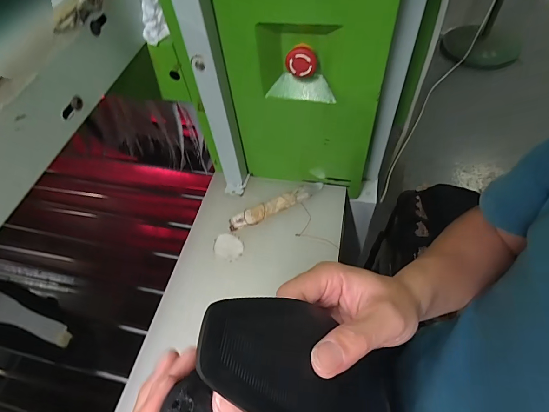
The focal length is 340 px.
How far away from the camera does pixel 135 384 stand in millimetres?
471

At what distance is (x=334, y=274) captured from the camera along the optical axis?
0.851 feet

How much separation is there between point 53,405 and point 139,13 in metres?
0.527

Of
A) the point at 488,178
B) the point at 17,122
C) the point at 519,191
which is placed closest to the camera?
the point at 17,122

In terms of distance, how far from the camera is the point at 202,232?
56.2 centimetres

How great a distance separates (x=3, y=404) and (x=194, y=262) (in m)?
0.317

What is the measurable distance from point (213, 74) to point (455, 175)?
135.1 centimetres

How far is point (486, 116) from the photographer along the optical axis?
5.808 ft

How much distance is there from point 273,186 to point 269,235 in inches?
4.14

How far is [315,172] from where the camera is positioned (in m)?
0.567

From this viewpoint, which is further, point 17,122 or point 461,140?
point 461,140

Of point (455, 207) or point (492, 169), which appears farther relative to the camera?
point (492, 169)

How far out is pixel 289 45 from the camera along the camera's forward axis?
1.404ft

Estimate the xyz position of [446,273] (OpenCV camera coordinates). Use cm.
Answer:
(16.8, 6.6, 32.8)

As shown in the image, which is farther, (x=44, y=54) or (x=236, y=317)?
(x=44, y=54)

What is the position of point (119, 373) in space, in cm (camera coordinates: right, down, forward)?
(-22.3, 24.1, 48.3)

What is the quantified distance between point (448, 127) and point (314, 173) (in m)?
1.551

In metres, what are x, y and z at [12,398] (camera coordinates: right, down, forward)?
(-0.365, 0.268, 0.468)

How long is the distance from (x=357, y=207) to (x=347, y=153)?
0.125 meters

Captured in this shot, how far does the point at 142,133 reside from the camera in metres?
0.634

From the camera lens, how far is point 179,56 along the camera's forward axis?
0.431 m

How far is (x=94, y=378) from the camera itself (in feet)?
1.570

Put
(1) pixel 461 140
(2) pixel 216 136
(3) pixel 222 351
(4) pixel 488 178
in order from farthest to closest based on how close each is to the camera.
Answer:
(1) pixel 461 140
(4) pixel 488 178
(2) pixel 216 136
(3) pixel 222 351
